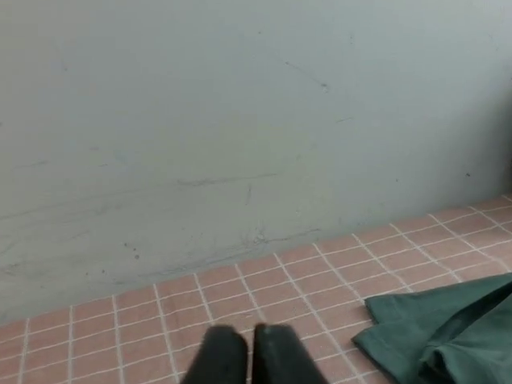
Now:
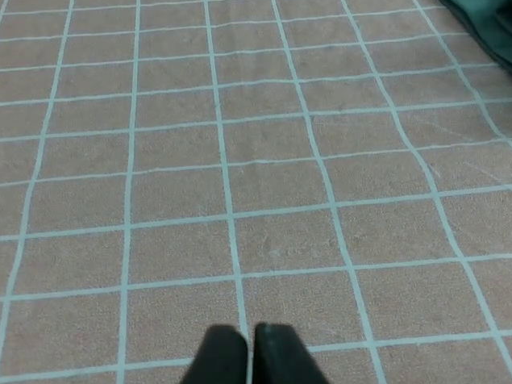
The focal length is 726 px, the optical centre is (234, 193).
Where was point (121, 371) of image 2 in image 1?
out of view
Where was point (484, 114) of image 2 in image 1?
out of view
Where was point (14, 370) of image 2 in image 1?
out of view
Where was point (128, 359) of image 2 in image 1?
out of view
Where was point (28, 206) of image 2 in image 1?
out of view
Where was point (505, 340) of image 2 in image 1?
out of view
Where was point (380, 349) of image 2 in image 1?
out of view
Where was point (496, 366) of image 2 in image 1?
out of view
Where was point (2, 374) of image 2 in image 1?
out of view
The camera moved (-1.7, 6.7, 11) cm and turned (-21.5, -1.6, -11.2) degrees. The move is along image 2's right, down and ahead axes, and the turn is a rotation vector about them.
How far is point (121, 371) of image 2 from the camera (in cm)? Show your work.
Match in image 1: out of view, so can't triangulate
Depth by eye ≈ 27.5 cm
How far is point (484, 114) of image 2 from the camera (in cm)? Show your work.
Match in image 1: out of view, so can't triangulate
Depth by eye ≈ 39.5 cm
